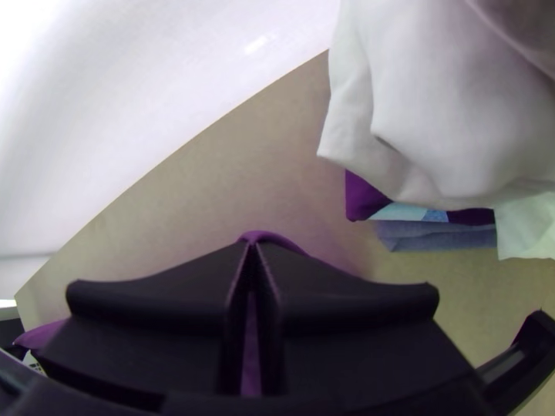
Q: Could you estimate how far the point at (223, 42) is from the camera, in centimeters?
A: Around 22.1 centimeters.
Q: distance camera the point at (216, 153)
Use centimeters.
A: Around 22.3 centimeters.
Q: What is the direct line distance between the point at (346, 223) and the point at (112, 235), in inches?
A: It comes to 9.9 inches.
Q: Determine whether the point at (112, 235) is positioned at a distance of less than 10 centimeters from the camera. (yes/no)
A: No
